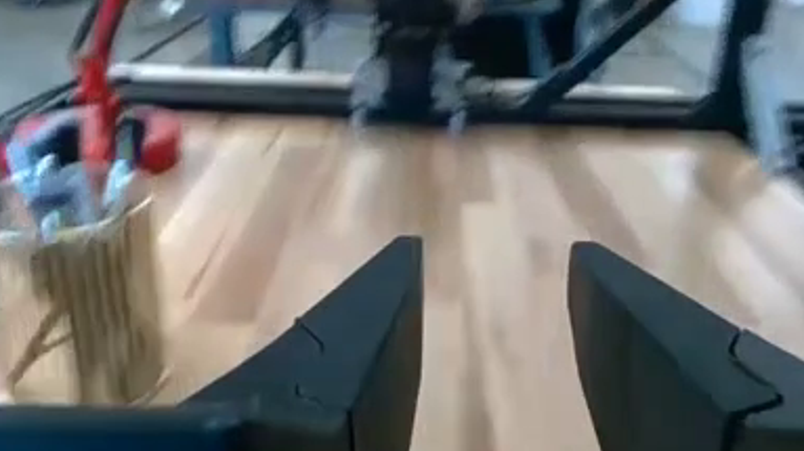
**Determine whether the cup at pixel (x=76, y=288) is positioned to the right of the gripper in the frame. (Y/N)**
N.

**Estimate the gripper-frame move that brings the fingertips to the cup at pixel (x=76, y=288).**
17.4 cm to the left, then 10.0 cm down, then 16.1 cm forward.

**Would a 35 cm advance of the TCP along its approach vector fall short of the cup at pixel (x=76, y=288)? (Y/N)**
N.

